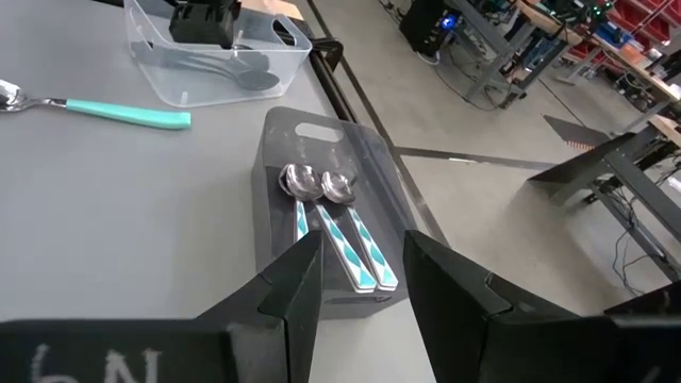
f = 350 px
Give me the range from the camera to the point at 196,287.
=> 11.1 inches
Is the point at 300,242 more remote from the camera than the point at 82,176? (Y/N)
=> N
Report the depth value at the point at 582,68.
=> 208.5 inches
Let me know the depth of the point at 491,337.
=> 2.5 inches
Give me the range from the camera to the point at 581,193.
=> 112.8 inches
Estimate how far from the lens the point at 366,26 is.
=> 127.0 inches
